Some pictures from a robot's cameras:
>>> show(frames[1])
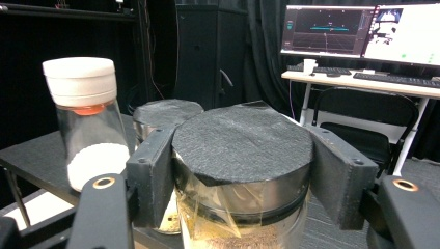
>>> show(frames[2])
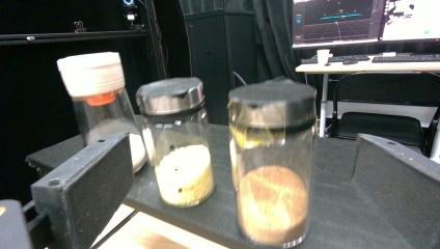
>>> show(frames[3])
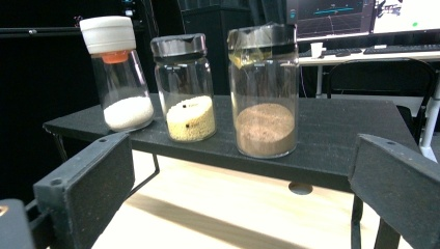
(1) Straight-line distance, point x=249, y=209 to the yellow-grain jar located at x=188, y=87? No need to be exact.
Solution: 12 inches
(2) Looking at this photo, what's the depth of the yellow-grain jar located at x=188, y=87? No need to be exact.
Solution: 9 inches
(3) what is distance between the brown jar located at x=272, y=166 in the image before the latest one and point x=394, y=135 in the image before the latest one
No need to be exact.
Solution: 53 inches
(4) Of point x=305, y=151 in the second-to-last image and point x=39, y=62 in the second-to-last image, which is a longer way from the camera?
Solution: point x=39, y=62 in the second-to-last image
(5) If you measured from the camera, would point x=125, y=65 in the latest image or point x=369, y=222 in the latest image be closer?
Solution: point x=125, y=65 in the latest image
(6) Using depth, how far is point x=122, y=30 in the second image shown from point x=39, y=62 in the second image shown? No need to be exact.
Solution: 21 inches
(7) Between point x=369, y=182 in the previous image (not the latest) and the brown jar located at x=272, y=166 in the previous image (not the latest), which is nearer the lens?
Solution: point x=369, y=182 in the previous image (not the latest)
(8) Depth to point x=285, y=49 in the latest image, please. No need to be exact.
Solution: 6 inches
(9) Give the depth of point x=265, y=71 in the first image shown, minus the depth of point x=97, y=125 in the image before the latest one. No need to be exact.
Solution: 78 inches
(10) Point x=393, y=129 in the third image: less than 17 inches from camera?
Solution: yes
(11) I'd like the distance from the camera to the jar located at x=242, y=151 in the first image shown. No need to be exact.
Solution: 3 inches
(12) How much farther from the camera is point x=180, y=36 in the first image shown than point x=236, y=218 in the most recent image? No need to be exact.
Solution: 49 inches
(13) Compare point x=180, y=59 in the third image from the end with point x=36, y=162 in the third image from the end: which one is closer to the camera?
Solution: point x=36, y=162 in the third image from the end
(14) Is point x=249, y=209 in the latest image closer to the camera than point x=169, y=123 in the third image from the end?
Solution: no
